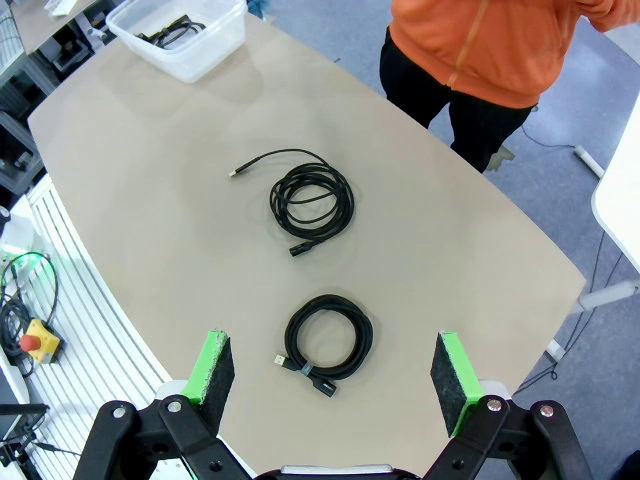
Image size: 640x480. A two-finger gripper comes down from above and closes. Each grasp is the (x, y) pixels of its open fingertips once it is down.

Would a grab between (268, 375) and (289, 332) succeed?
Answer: No

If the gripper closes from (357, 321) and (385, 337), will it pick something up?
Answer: No

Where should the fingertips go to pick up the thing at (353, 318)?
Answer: [[341, 349], [369, 365]]

